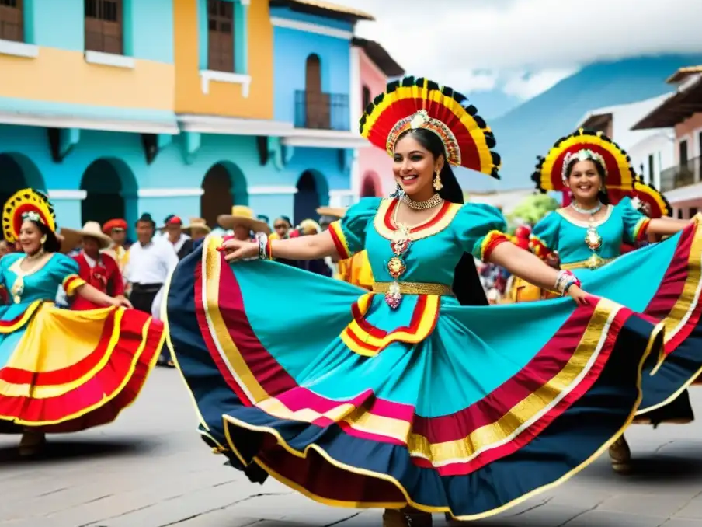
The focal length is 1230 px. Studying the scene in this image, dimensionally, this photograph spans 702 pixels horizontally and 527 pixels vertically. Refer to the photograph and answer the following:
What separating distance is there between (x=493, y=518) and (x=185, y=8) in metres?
18.4

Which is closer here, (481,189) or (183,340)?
(183,340)

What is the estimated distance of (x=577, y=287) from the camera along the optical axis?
5223mm

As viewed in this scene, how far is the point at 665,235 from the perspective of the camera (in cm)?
807

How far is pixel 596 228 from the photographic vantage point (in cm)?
782

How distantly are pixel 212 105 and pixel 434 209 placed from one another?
1848cm

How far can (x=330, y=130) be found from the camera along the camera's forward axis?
27.0m

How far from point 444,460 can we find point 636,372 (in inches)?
33.4

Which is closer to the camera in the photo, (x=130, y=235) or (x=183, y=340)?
(x=183, y=340)

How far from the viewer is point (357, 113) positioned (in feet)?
96.6

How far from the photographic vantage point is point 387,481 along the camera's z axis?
462cm

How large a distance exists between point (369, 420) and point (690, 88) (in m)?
29.1

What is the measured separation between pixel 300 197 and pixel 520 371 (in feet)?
75.0

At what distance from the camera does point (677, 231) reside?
7.45 meters

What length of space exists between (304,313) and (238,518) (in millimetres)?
1085

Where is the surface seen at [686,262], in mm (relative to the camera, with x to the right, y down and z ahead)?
(1849, -6, 6817)

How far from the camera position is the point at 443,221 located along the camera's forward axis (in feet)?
17.9

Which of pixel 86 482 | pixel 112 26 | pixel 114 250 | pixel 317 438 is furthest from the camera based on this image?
pixel 112 26

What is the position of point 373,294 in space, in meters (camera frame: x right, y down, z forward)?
(0.10, 0.14, 5.51)

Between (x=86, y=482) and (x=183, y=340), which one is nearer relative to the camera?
(x=183, y=340)

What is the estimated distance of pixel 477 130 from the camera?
555cm

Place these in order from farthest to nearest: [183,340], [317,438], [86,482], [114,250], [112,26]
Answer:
[112,26] > [114,250] > [86,482] > [183,340] > [317,438]

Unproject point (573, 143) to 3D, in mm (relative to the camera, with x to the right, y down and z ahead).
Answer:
(1464, -790, 8127)
